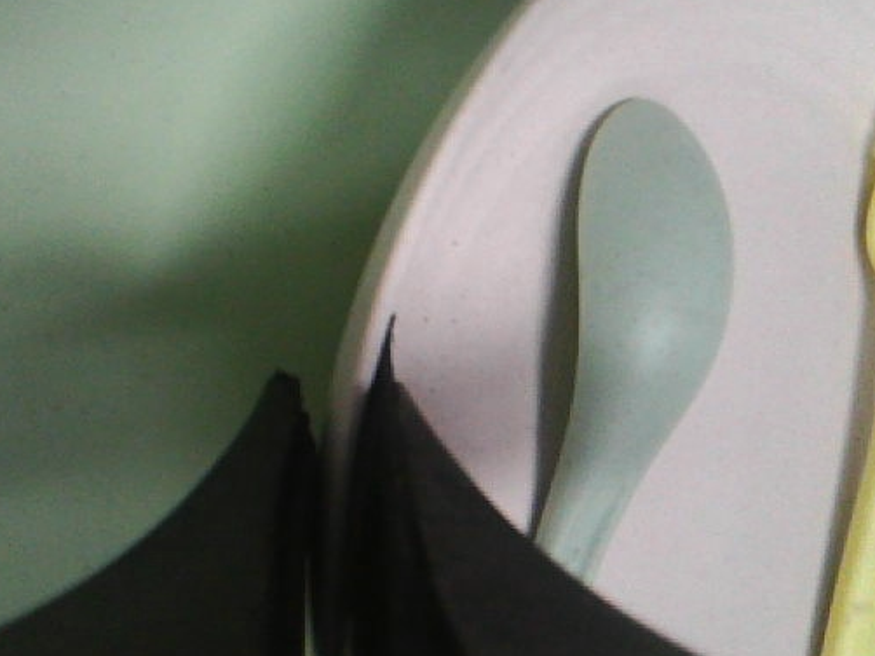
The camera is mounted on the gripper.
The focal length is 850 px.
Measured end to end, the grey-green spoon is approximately 3.3 inches.
